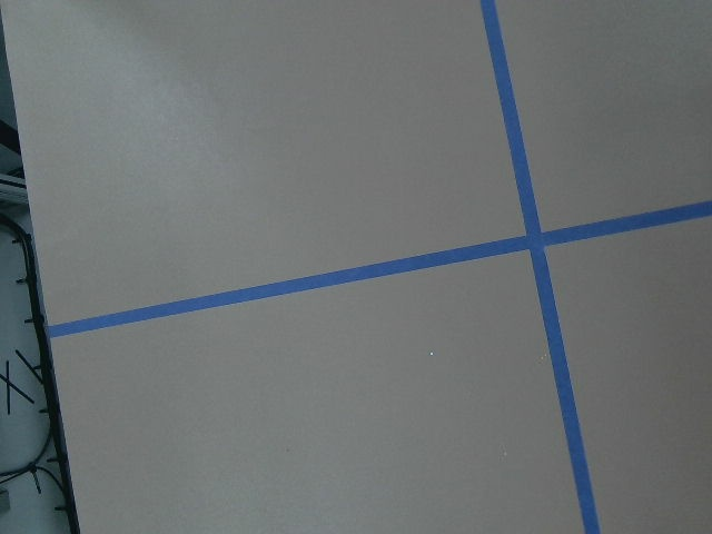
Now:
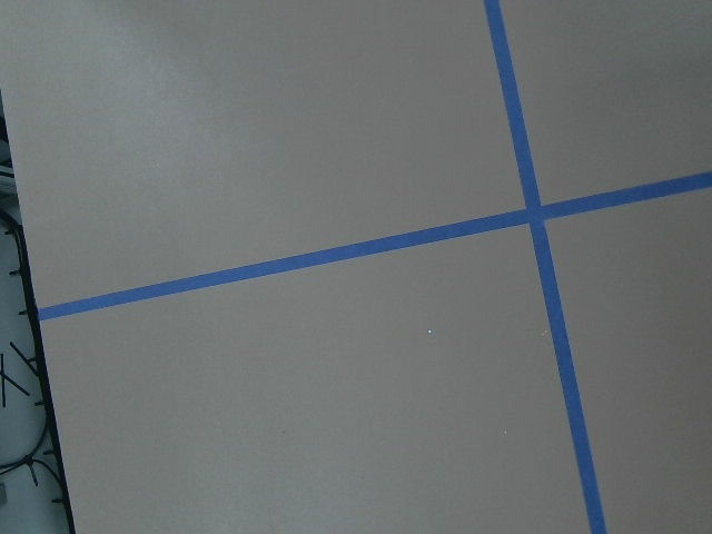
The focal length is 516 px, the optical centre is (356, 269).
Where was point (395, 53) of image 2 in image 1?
[400, 83]
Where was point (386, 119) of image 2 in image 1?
[390, 146]
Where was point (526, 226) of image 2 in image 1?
[527, 252]
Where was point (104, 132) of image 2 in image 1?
[115, 155]
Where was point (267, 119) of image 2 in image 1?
[275, 145]
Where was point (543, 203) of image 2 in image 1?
[543, 229]
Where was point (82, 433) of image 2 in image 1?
[91, 448]
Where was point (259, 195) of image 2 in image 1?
[266, 218]
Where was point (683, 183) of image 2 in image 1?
[680, 212]
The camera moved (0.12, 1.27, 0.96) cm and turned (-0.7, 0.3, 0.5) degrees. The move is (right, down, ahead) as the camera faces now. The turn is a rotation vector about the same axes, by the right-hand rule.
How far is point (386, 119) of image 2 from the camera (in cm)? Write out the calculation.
Match in image 1: (390, 146)
Lens distortion: small
With the camera's turn undone = (390, 146) rotated by (0.7, -0.3, -0.5) degrees = (386, 139)
Parallax in y = 139 - 119 = 20 px
Pixels from centre = 139 - 269 = -130 px
Depth = (focal length · move down - pixels from centre · move ahead) / parallax = (516 · 1.27 - (-130) · 0.96) / 20 = (655.32 - (-124.8)) / 20 = 780.12 / 20 = 39.0 cm
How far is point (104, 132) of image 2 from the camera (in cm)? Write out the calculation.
Match in image 1: (115, 155)
Lens distortion: small
With the camera's turn undone = (115, 155) rotated by (0.7, -0.3, -0.5) degrees = (110, 150)
Parallax in y = 150 - 132 = 18 px
Pixels from centre = 150 - 269 = -119 px
Depth = (focal length · move down - pixels from centre · move ahead) / parallax = (516 · 1.27 - (-119) · 0.96) / 18 = (655.32 - (-114.24)) / 18 = 769.56 / 18 = 42.8 cm
